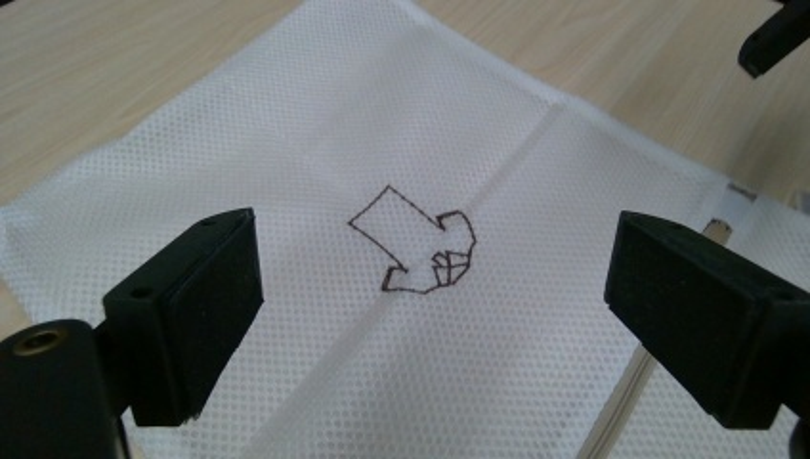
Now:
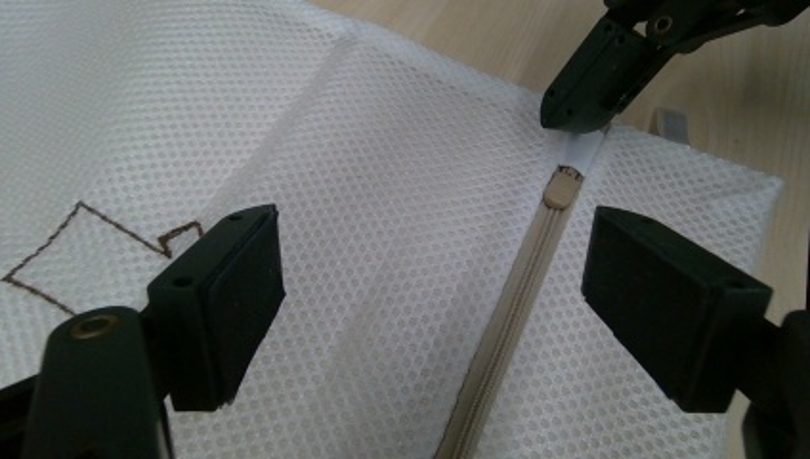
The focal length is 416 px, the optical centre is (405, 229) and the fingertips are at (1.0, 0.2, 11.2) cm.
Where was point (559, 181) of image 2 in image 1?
[712, 230]
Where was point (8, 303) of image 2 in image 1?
[351, 237]
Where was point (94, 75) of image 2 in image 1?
[389, 105]
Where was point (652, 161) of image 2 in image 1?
[790, 228]
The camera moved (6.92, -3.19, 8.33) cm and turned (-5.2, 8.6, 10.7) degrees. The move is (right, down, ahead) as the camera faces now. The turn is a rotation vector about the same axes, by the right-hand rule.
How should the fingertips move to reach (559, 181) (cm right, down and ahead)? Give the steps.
In image 1: (712, 230)
Lens distortion: small
Corrected for the turn = (712, 230) rotated by (5.2, -8.6, -10.7) degrees = (619, 147)
Disparity in x = 619 - 559 = 60 px
Pixels from centre = 619 - 405 = 214 px
Depth = (focal length * move right - pixels from centre * move ahead) / disparity = (416 * 6.92 - 214 * 8.33) / 60 = (2878.72 - 1782.62) / 60 = 1096.1 / 60 = 18.3 cm
Right of the camera = (x - centre x) * depth / focal length = (559 - 405) * 18.3 / 416 = 6.8 cm
Down from the camera = (y - centre y) * depth / focal length = (181 - 229) * 18.3 / 416 = -2.1 cm
Offset = (right, down, depth) - fingertips = (6.8, -2.1, 18.3) - (1.0, 0.2, 11.2) = (5.8, -2.3, 7.1) cm
Would the fingertips close on that exact spot? no
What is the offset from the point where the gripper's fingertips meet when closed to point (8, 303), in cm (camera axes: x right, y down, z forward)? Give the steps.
In image 1: (351, 237)
Lens distortion: small
Corrected for the turn = (351, 237) rotated by (5.2, -8.6, -10.7) degrees = (285, 215)
Disparity in x = 285 - 8 = 277 px
Pixels from centre = 285 - 405 = -120 px
Depth = (focal length * move right - pixels from centre * move ahead) / disparity = (416 * 6.92 - (-120) * 8.33) / 277 = (2878.72 - (-999.6)) / 277 = 3878.32 / 277 = 14.0 cm
Right of the camera = (x - centre x) * depth / focal length = (8 - 405) * 14.0 / 416 = -13.4 cm
Down from the camera = (y - centre y) * depth / focal length = (303 - 229) * 14.0 / 416 = 2.5 cm
Offset = (right, down, depth) - fingertips = (-13.4, 2.5, 14.0) - (1.0, 0.2, 11.2) = (-14.4, 2.3, 2.8) cm
Would the fingertips close on that exact spot? no
